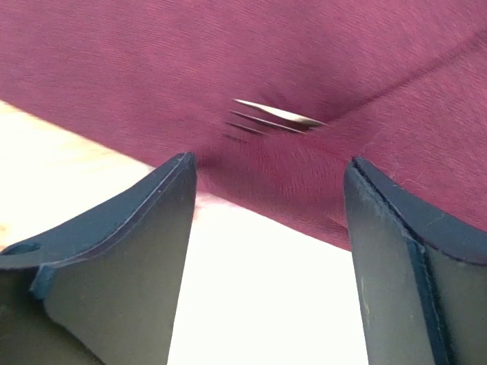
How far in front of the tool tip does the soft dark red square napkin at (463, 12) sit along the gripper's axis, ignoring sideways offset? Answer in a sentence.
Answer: Moving straight along its axis, the tool tip reaches the level of the soft dark red square napkin at (463, 12) after 7.4 cm.
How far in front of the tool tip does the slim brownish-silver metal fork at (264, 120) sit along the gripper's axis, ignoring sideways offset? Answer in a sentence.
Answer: Moving straight along its axis, the tool tip reaches the level of the slim brownish-silver metal fork at (264, 120) after 5.0 cm.
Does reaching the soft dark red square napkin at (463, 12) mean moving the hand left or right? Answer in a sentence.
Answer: Relative to the end effector, the soft dark red square napkin at (463, 12) falls on the right.
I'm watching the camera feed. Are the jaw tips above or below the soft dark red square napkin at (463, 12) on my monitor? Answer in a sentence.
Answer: In the image, the jaw tips are below the soft dark red square napkin at (463, 12).
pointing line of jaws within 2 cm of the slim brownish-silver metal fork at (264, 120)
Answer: nope
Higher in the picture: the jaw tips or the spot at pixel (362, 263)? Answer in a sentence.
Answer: The jaw tips are higher in the picture.
